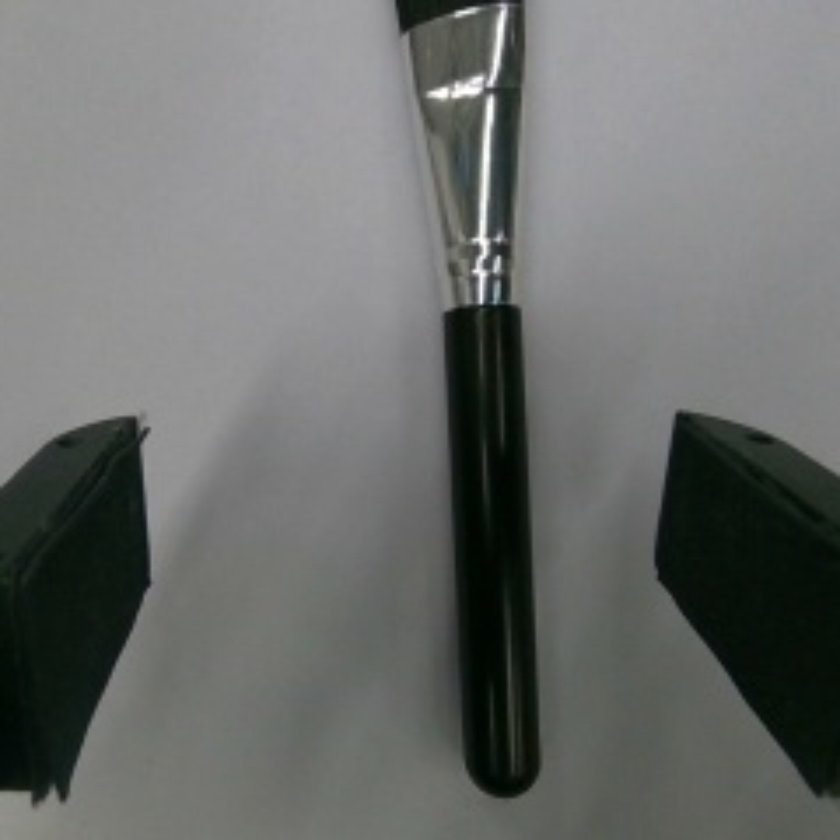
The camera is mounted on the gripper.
Is the black handle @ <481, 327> too wide for the fingers, given they open to 3 cm? (Y/N) N
Looking through the camera, how would the silver ferrule @ <463, 47> have to move, left/right, up/down and forward/back, to end up at the black handle @ <481, 327>? Give it in cm. 0.2 cm to the right; 4.3 cm down; 0.2 cm back
